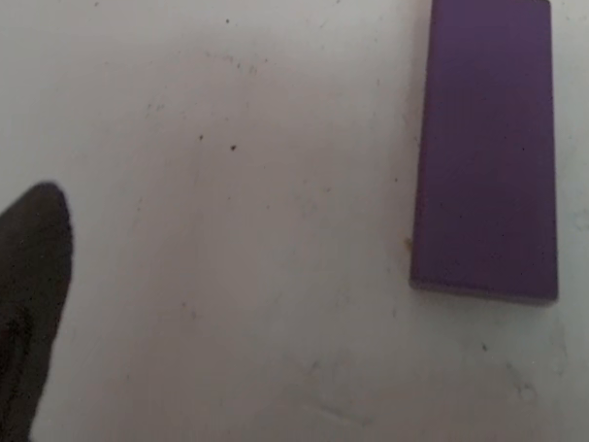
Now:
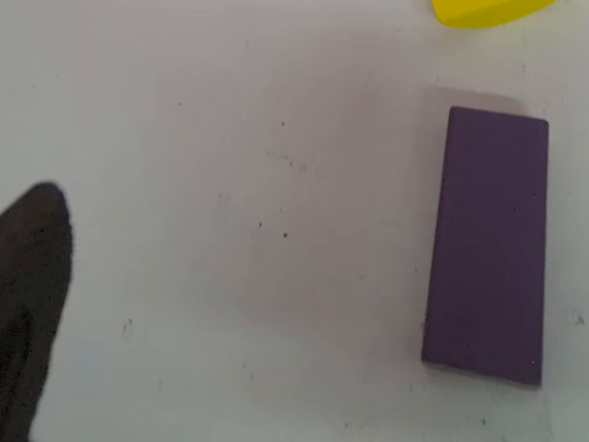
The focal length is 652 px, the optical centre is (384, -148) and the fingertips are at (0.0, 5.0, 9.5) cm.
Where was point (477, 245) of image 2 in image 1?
[474, 142]
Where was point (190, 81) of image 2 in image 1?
out of view
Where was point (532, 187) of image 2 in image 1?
[535, 74]
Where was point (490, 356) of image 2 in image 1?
[491, 272]
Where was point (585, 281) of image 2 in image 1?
out of view
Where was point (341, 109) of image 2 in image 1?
[299, 1]
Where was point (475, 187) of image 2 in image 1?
[468, 78]
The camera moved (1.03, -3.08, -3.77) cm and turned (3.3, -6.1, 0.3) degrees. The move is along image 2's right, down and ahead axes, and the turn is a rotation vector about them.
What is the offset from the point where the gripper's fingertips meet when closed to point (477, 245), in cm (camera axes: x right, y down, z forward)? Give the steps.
In image 1: (474, 142)
Lens distortion: small
Without the rotation = (474, 142) rotated by (-3.3, 6.1, -0.3) degrees = (551, 194)
Parallax in x = 551 − 477 = 74 px
Pixels from centre = 551 − 384 = 167 px
Depth = (focal length × move right − pixels from centre × move ahead) / parallax = (652 × 1.03 − 167 × (-3.77)) / 74 = (671.56 − (-629.59)) / 74 = 1301.15 / 74 = 17.6 cm
Right of the camera ≈ 2.5 cm
Down from the camera ≈ 9.9 cm
From the fingertips = (right, down, depth) − fingertips = (2.5, 9.9, 17.6) − (0.0, 5.0, 9.5) = (2.5, 4.9, 8.1) cm
Would the fingertips close on that exact spot? no
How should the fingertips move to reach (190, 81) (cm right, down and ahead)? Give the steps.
In image 1: out of view, so can't triangulate
Depth ≈ 23.0 cm
Right of the camera ≈ -6.8 cm
Down from the camera ≈ 7.6 cm
From the fingertips = (right, down, depth) − fingertips = (-6.8, 7.6, 23.0) − (0.0, 5.0, 9.5) = (-6.8, 2.6, 13.5) cm
Would the fingertips close on that exact spot? no
